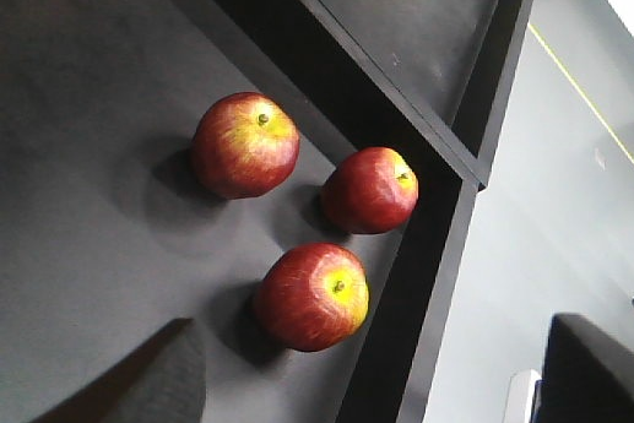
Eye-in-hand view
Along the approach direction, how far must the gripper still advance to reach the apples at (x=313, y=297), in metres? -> about 0.260 m
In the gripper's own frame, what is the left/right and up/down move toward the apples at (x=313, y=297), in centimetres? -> left: 4.1 cm, then down: 14.0 cm
